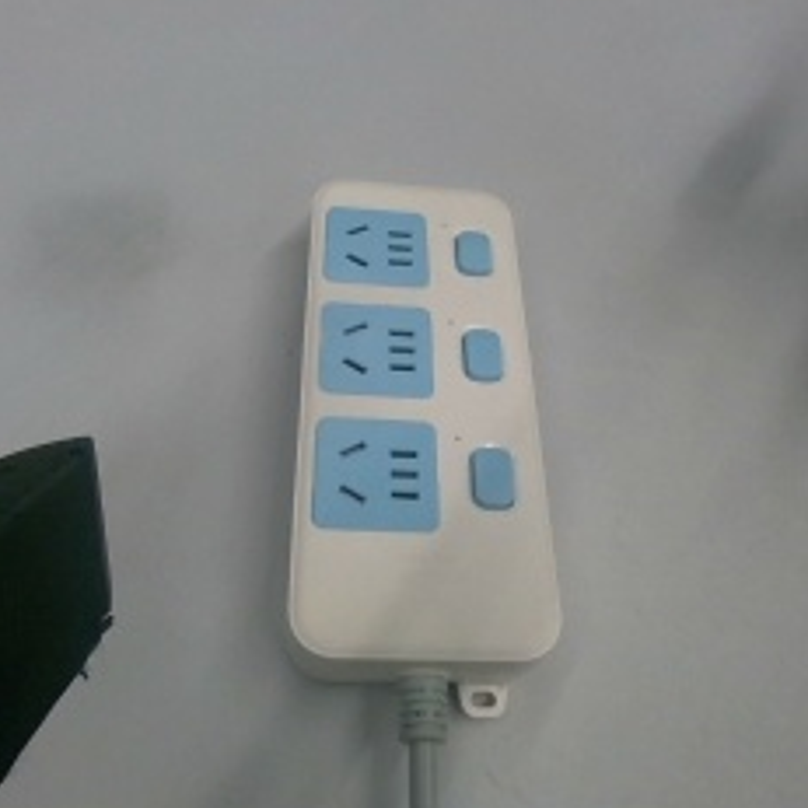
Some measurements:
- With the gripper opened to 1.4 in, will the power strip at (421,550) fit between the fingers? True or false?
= False
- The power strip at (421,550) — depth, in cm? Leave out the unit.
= 20.1
